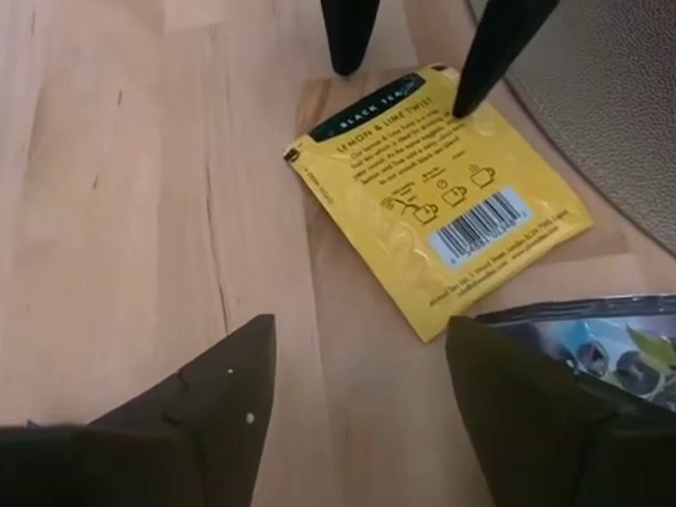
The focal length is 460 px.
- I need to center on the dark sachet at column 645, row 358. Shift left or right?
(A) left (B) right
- (B)
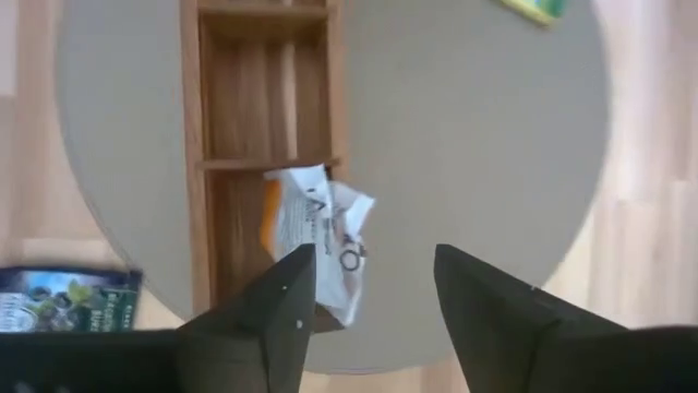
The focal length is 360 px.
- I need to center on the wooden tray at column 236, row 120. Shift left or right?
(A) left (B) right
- (A)
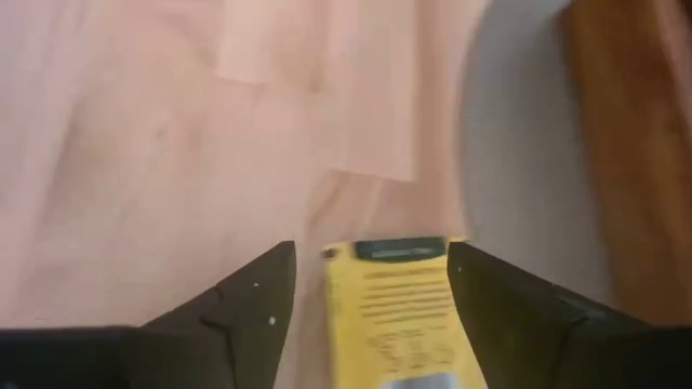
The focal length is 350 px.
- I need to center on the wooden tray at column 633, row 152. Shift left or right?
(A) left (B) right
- (B)
